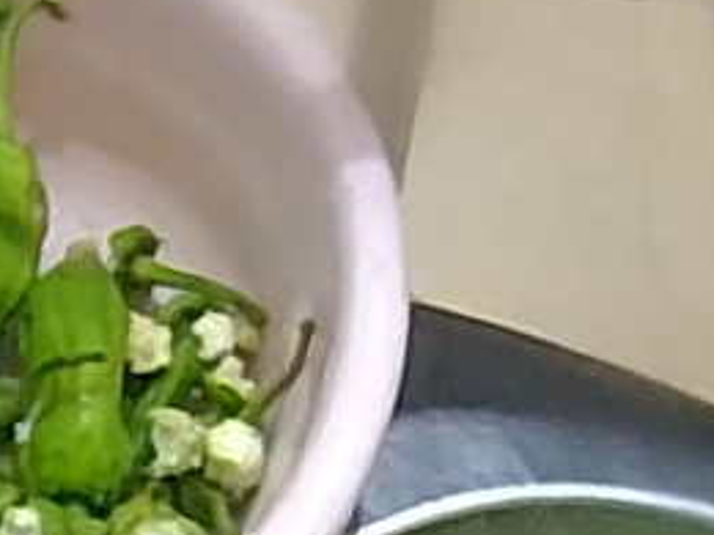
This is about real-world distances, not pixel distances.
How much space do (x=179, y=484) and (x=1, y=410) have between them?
7.3cm

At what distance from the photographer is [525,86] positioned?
1.319 m

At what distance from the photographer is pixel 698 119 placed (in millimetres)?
1250

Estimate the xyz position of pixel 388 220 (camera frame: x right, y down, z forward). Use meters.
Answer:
(0.009, -0.015, 0.528)

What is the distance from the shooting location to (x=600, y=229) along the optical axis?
1262mm

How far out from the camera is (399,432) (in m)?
0.649

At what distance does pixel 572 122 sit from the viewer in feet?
4.250

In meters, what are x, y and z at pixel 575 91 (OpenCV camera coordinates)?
(0.163, -0.134, 1.303)

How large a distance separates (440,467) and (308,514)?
0.158 metres

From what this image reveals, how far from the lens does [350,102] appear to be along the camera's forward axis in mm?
549

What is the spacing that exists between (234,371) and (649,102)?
2.385 ft

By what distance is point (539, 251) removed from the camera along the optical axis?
1.272m

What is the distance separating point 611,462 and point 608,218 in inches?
24.78

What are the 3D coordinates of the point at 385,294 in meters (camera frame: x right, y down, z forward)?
(0.008, 0.009, 0.518)

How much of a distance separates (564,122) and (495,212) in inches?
3.40

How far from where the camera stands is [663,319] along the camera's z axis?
1212 millimetres

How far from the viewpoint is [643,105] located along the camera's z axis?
127.2 centimetres
